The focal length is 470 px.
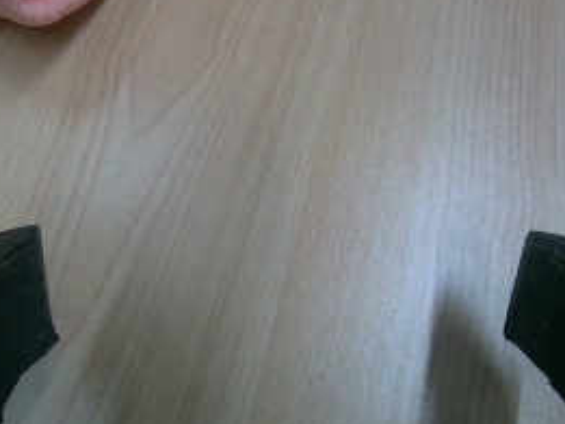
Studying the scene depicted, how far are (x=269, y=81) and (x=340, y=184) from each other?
37 mm

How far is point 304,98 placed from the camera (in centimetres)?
13.1

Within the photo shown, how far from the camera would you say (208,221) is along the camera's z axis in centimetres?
11.6

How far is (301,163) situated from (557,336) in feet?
0.221

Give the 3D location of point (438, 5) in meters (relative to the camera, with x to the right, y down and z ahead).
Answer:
(0.046, -0.061, 0.146)

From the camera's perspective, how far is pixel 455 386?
103 mm

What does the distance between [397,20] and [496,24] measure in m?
0.028

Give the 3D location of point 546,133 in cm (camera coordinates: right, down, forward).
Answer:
(6.8, -2.0, 13.0)

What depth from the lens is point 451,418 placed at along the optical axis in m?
0.101

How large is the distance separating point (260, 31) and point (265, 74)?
0.052 ft

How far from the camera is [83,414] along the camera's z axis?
0.097m

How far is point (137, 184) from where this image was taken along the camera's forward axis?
119mm

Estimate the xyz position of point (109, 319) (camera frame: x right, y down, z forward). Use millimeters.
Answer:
(-40, 25, 105)

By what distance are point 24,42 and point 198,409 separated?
118 mm

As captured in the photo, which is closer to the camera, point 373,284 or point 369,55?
point 373,284

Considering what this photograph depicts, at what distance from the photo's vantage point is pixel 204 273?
110mm

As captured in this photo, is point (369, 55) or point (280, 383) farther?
point (369, 55)

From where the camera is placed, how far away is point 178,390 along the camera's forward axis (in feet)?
0.327

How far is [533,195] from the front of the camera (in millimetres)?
122

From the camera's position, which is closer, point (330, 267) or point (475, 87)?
point (330, 267)
